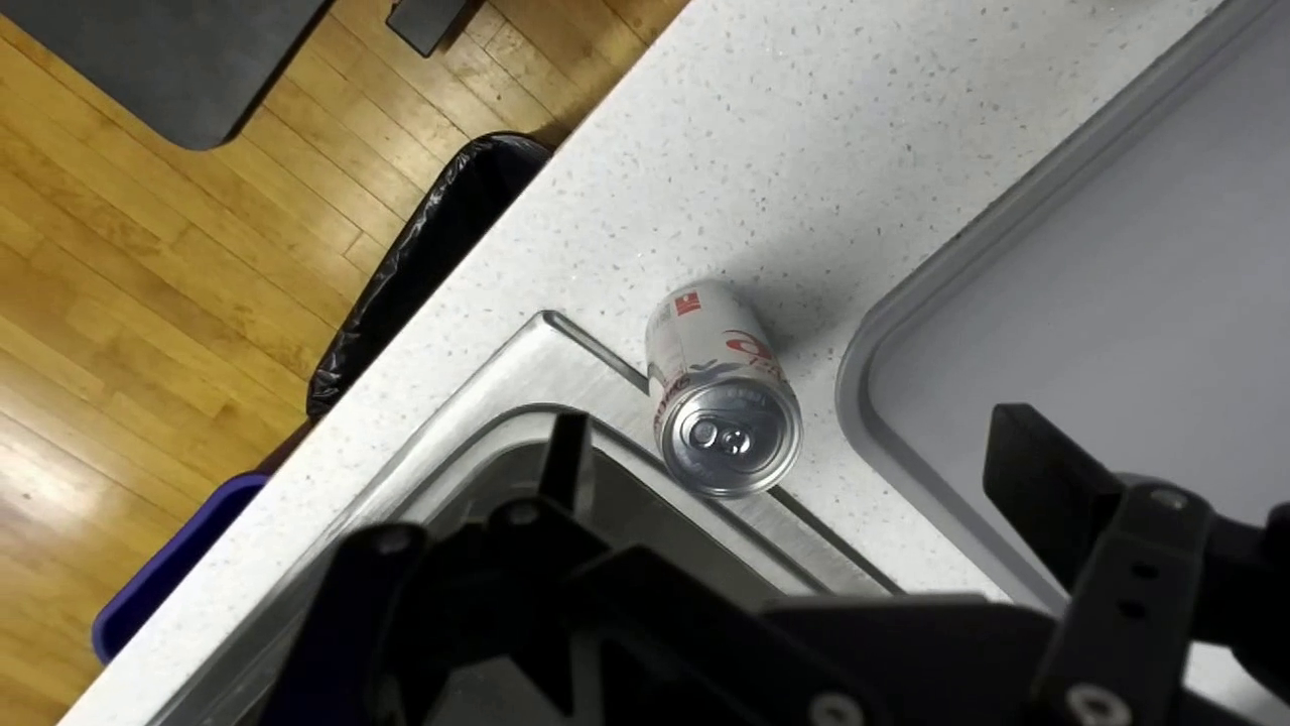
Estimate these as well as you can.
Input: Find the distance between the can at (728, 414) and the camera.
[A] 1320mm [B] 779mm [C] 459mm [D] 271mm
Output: [D] 271mm
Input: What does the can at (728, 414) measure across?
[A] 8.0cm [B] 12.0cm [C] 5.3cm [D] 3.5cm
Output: [C] 5.3cm
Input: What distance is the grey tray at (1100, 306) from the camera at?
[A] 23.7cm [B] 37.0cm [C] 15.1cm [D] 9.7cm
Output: [B] 37.0cm
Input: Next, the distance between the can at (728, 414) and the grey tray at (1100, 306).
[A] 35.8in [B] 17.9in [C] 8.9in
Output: [C] 8.9in
